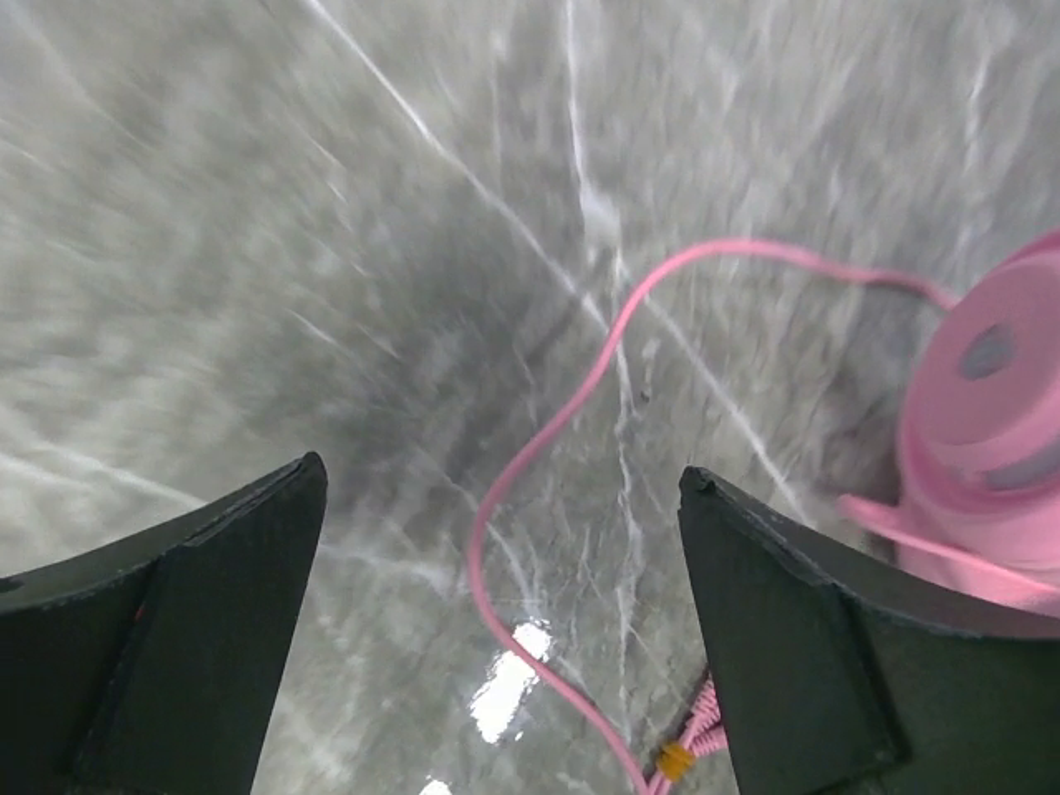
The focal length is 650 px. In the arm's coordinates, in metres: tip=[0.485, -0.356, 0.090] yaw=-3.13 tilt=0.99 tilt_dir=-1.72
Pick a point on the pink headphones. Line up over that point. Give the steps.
Pink headphones: pixel (981, 413)
Spot straight below the gripper: (462, 472)
Gap right in the picture ≈ 0.129 m
Gap up in the picture ≈ 0.018 m
Picture right, in the arm's axes = (cos(yaw), sin(yaw)) = (cos(-3.13), sin(-3.13)) = (-1.000, -0.012)
Picture up, in the arm's axes = (-sin(yaw), cos(yaw)) = (0.012, -1.000)
Move = gap right × picture right + gap up × picture up = 0.129 × (-1.000, -0.012) + 0.018 × (0.012, -1.000) = (-0.129, -0.020) m
Goal = tip + move = (0.485, -0.356) + (-0.129, -0.020) = (0.356, -0.376) m
Distance to move = √((-0.129)² + (-0.020)²) = 0.131 m
Lined up before the move (within 0.02 m)? 0.131 ≥ 0.02, so no
